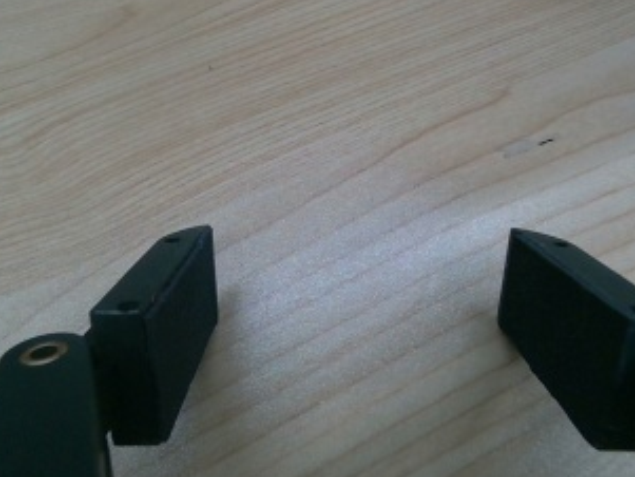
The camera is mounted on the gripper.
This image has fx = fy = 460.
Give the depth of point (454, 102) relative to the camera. 14.0 centimetres
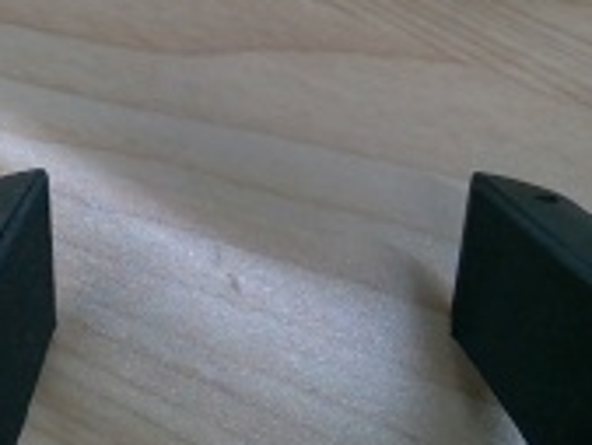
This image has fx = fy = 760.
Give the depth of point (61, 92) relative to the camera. 12.2 centimetres
